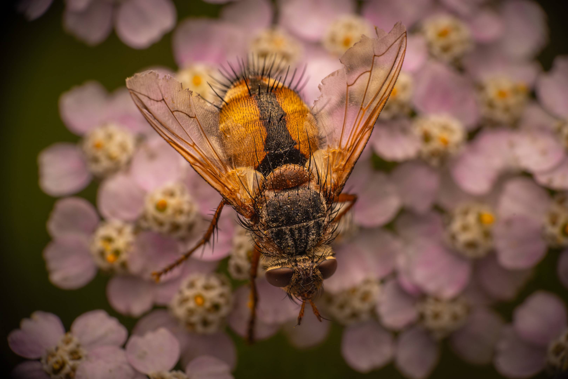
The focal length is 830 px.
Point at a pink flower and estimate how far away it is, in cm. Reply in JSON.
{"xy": [98, 138], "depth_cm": 4.1}
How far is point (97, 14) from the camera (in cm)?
4.3
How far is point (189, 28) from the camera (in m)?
0.042
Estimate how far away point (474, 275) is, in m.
0.042
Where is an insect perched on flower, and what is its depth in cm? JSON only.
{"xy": [278, 152], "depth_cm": 3.4}
